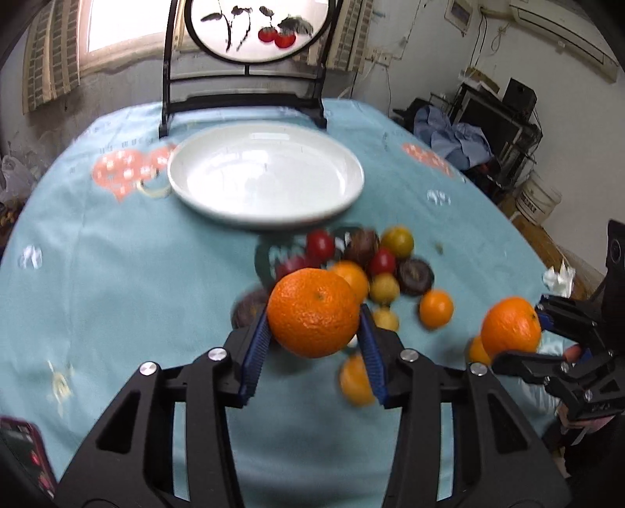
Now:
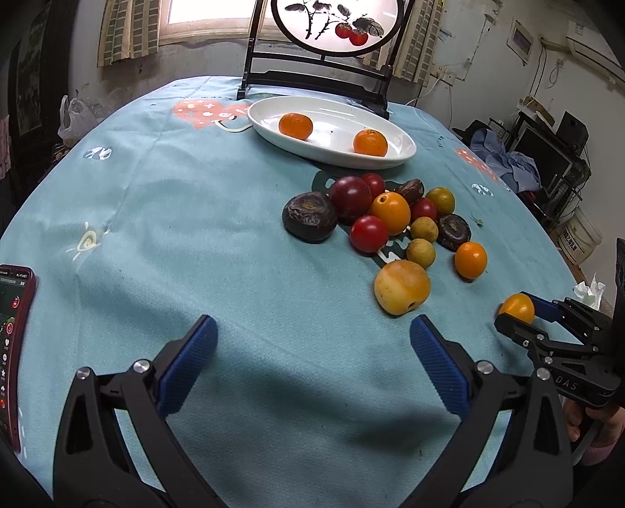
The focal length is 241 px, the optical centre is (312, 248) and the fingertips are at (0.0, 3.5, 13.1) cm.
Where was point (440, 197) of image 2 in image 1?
[397, 240]
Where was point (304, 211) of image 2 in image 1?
[252, 320]
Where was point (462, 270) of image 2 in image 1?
[428, 321]
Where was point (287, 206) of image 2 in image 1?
[233, 314]
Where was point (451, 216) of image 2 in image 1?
[412, 263]
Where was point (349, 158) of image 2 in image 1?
[290, 219]
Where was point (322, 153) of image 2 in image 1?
[258, 219]
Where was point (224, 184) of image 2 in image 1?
[162, 286]
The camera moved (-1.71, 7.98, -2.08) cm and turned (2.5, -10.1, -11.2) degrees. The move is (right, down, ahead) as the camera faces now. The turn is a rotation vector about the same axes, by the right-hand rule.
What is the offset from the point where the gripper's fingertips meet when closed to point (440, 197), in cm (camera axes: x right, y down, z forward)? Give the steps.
Same point in image 1: (397, 240)
Lens distortion: too large to triangulate
Estimated depth ≈ 23.7 cm
Right of the camera ≈ 14.3 cm
Down from the camera ≈ -5.7 cm
From the fingertips = (right, down, depth) - fingertips = (14.3, -5.7, 23.7) - (0.0, 3.5, 13.1) = (14.3, -9.2, 10.6) cm
Between the fingers? no
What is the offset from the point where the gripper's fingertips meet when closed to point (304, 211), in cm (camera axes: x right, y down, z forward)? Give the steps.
Same point in image 1: (252, 320)
Lens distortion: small
Without the rotation = (252, 320) rotated by (-2.5, 10.1, 11.2) degrees = (281, 320)
Shift in y = 320 - 211 = 109 px
Pixels from centre = 320 - 248 = 72 px
Depth = (focal length · move down - pixels from centre · move ahead) / shift = (241 · 7.98 - 72 · (-2.08)) / 109 = (1923.18 - (-149.76)) / 109 = 2072.94 / 109 = 19.0 cm
Right of the camera = (x - centre x) · depth / focal length = (304 - 312) · 19.0 / 241 = -0.6 cm
Down from the camera = (y - centre y) · depth / focal length = (211 - 248) · 19.0 / 241 = -2.9 cm
From the fingertips = (right, down, depth) - fingertips = (-0.6, -2.9, 19.0) - (0.0, 3.5, 13.1) = (-0.6, -6.4, 5.9) cm
Between the fingers? no
